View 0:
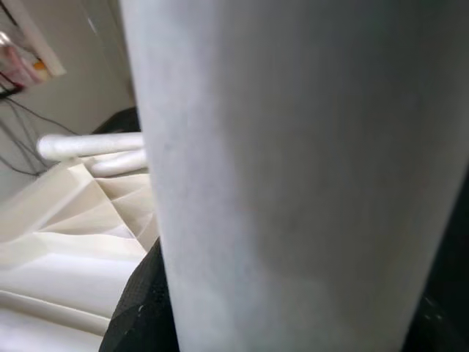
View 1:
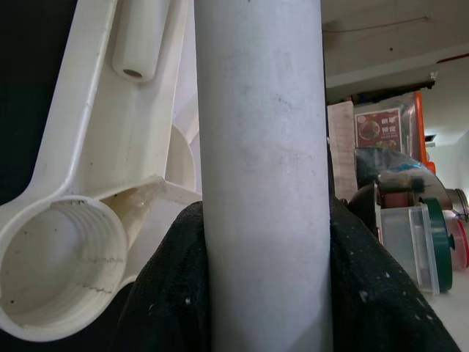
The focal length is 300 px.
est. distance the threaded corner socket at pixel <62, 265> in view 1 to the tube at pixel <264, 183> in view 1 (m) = 0.11
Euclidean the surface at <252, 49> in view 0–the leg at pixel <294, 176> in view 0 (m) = 0.02
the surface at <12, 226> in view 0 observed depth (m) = 0.34
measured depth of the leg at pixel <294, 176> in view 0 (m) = 0.04
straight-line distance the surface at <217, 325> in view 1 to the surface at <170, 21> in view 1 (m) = 0.17
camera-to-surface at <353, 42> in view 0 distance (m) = 0.04
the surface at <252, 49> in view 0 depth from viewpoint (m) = 0.04
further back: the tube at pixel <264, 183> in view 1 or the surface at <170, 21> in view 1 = surface at <170, 21> in view 1
